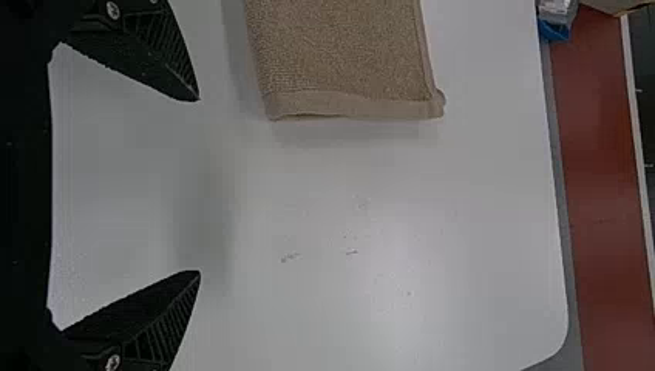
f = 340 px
1. What's the 3D distance point 603,180 to point 305,139?
About 2411 mm.
2. Is point 305,139 more in the foreground than point 606,176?
Yes.
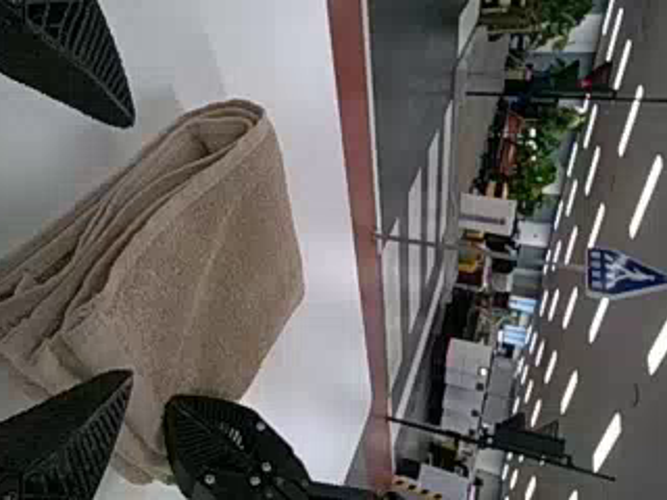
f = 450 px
3. What's the 3D distance point 301,326 to point 630,317?
About 6015 mm.
4. Is point 630,317 more in the foreground than point 405,88?
No.
